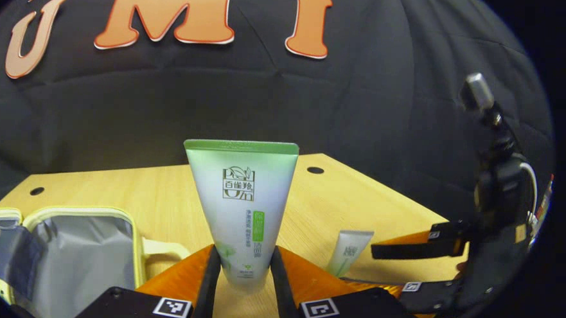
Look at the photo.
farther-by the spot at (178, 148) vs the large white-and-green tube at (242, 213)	47cm
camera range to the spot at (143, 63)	39cm
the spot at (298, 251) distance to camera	32cm
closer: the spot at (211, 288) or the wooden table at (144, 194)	the spot at (211, 288)
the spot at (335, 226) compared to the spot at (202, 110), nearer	the spot at (335, 226)
